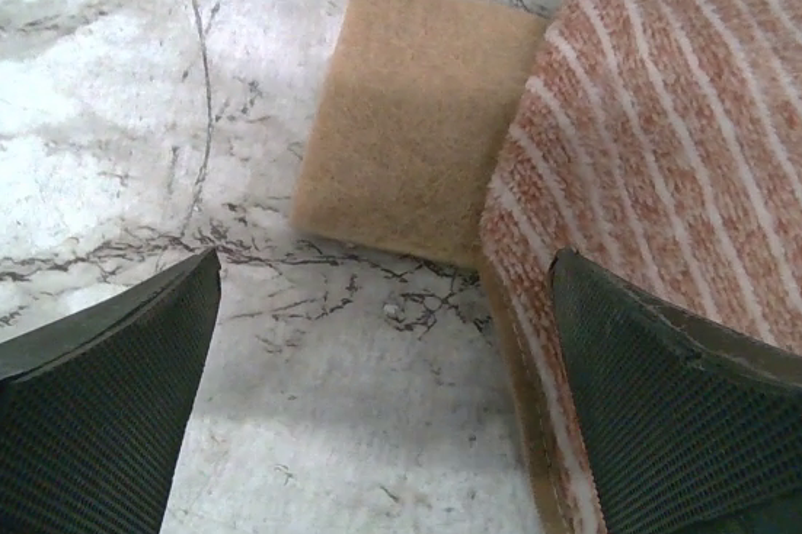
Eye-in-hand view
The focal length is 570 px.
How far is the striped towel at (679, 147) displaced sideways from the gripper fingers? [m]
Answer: right by 0.093 m
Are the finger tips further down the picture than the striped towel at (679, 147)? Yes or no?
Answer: yes
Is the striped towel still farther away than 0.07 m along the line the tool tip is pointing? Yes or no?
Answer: no
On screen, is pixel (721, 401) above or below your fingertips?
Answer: below
